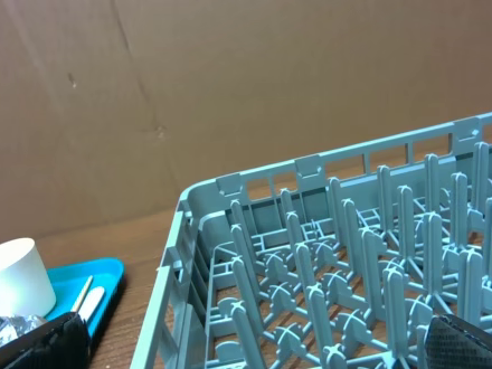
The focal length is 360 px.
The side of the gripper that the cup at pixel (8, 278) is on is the left.
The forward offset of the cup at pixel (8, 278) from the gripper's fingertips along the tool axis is 9.7in.
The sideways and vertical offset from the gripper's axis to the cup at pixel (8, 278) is 10.7in left and 6.7in down.
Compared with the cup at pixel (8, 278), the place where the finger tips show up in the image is lower.
